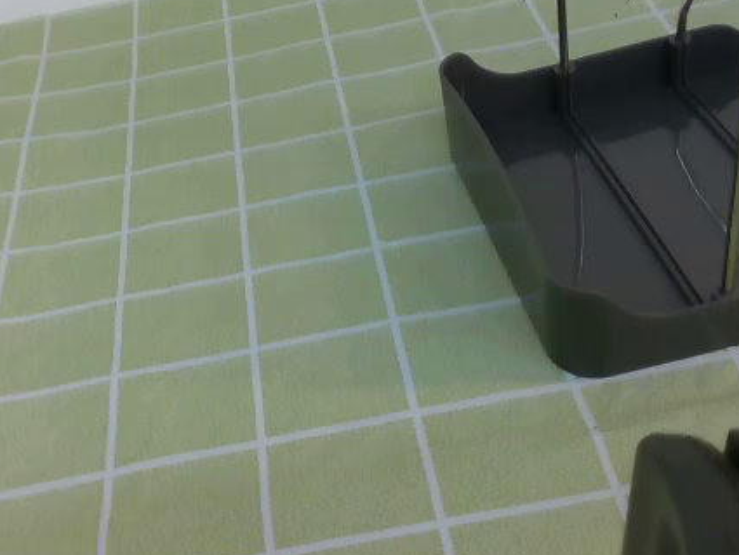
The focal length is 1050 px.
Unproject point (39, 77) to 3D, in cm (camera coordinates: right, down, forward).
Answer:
(-16.1, -9.8, 50.1)

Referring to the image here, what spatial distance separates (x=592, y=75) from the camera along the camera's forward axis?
16.66 inches

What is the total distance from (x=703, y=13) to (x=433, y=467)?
267mm

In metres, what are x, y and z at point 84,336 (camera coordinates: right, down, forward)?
(-0.098, 0.021, 0.358)

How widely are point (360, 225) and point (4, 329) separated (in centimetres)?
13.3

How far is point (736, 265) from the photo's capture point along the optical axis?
13.51 inches

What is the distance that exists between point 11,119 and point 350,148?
6.62 inches

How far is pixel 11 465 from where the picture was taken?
1.044 feet

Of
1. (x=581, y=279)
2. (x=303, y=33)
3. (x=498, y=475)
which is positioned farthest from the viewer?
(x=303, y=33)

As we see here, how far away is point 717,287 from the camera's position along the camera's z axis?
1.115ft

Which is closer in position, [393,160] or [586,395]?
[586,395]

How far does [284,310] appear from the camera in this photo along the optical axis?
1.165 ft

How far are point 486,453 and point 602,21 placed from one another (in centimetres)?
24.3

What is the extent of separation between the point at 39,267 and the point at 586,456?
21.3 cm

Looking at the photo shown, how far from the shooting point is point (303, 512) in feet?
0.961

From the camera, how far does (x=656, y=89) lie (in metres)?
0.426

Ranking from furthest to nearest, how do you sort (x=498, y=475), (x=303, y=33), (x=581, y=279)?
1. (x=303, y=33)
2. (x=581, y=279)
3. (x=498, y=475)

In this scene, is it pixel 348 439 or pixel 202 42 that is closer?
pixel 348 439

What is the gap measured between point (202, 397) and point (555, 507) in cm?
11.3

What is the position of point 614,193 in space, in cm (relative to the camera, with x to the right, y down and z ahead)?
(8.7, -3.0, 38.2)

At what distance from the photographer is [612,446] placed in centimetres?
29.8

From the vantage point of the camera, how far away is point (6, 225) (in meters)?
0.413

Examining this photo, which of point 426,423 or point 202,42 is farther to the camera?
point 202,42
